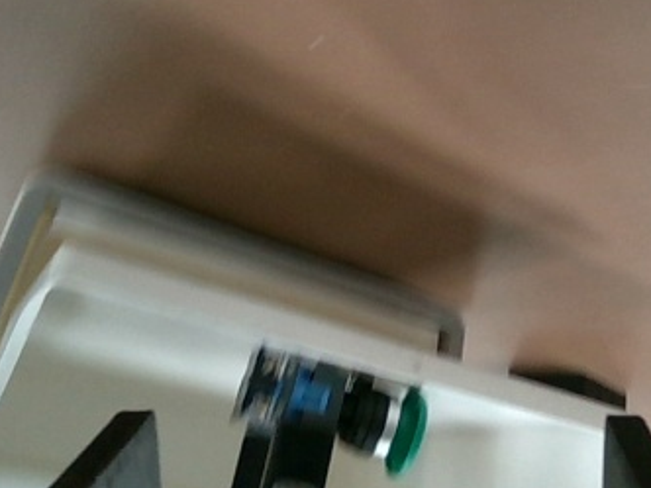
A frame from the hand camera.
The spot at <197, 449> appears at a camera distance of 45.2 centimeters.
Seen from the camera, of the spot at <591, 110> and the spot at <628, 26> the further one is the spot at <591, 110>.
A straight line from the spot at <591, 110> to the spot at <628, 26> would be 4.9 centimeters long.
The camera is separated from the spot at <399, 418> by 38.4 centimeters.
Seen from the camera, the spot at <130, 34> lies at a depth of 28.6 centimeters.
